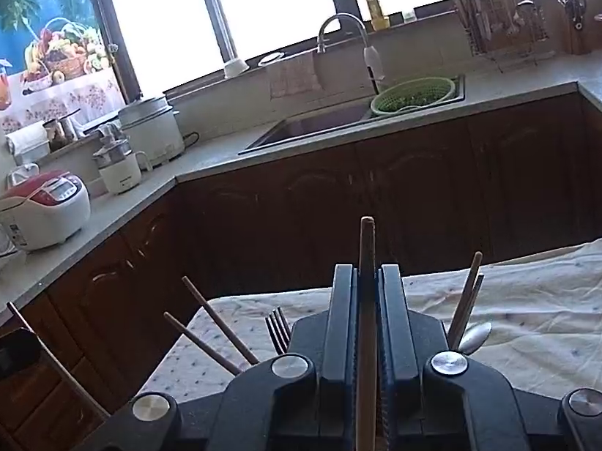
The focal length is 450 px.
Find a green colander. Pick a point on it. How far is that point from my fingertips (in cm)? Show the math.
Where the fingertips would meet: at (364, 285), depth ≈ 12.9 cm
Green colander: at (422, 92), depth ≈ 154.0 cm
Forward = object depth − fingertip depth = 154.0 − 12.9 = 141.1 cm
Right of the fingertips ≈ 21.3 cm
Down from the fingertips ≈ -27.3 cm
Straight-line distance = √(forward² + right² + down²) = √(141.1² + 21.3² + (-27.3)²) = 145.3 cm
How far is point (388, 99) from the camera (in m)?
1.567
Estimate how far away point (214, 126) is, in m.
2.115
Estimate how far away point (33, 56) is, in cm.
167.6
